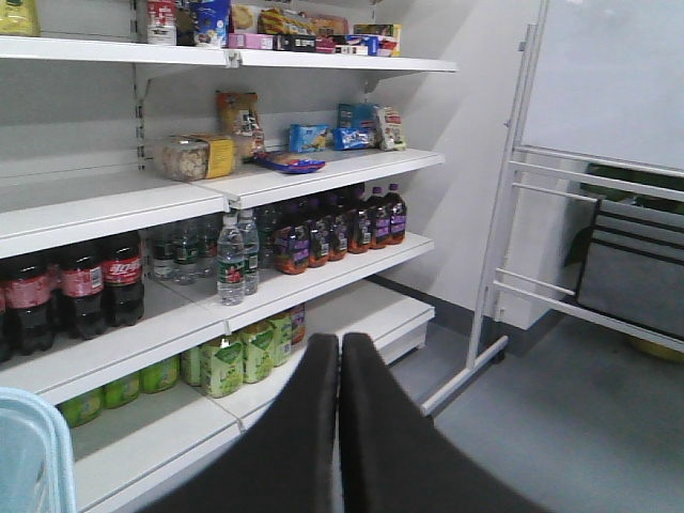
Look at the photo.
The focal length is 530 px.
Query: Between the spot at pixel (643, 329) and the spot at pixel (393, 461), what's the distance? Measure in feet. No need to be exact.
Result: I'd say 5 ft.
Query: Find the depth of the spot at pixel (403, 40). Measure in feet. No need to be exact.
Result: 7 ft.
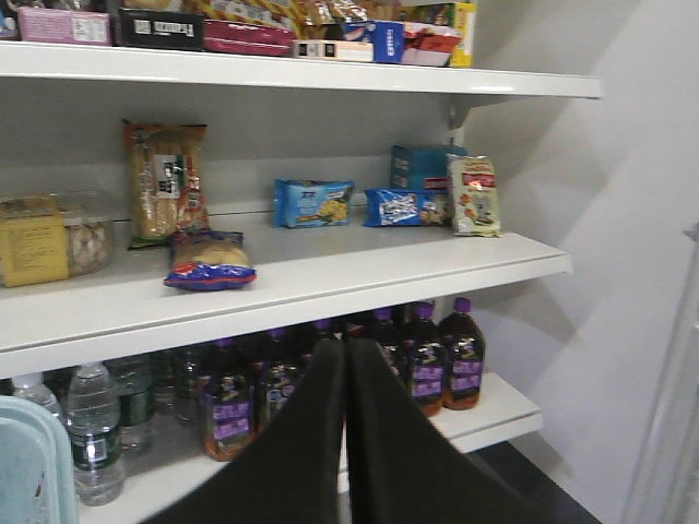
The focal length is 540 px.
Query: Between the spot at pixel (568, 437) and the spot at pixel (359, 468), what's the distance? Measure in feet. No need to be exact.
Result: I'd say 4 ft.
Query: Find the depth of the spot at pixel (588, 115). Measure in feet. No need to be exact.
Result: 4 ft.
